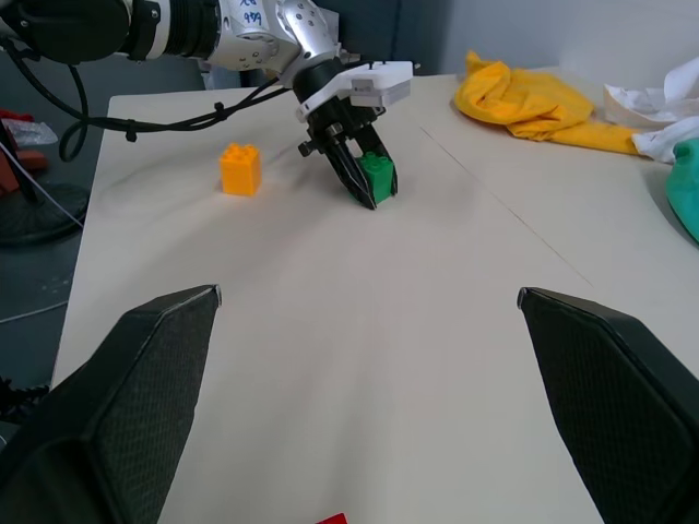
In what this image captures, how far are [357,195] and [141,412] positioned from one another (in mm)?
358

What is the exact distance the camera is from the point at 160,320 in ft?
0.235

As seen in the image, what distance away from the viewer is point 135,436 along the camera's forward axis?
6.1 centimetres

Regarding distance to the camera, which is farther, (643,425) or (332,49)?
(332,49)

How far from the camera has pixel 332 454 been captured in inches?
8.99

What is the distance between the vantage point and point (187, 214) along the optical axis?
0.391m

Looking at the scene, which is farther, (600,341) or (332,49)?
(332,49)

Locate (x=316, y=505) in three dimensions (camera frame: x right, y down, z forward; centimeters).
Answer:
(-1.4, 11.9, 20.7)

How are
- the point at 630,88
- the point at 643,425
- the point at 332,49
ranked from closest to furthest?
the point at 643,425 → the point at 332,49 → the point at 630,88

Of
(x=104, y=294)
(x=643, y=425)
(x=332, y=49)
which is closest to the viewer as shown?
(x=643, y=425)

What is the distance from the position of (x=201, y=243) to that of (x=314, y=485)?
219 mm

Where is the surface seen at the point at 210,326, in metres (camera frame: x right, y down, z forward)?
(-0.031, 0.015, 0.098)

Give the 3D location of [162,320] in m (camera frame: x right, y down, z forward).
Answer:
(-0.031, 0.010, 0.072)

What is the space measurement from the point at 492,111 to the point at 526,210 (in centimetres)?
20.7

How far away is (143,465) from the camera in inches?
2.47

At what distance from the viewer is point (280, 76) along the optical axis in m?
0.408

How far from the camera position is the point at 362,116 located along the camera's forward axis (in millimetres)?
388

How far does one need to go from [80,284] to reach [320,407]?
8.04 inches

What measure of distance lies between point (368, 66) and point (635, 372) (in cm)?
34.8

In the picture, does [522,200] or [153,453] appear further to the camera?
[522,200]

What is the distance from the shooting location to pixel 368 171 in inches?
15.87

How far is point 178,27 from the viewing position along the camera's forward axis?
0.321 meters

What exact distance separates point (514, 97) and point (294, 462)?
58.1 cm
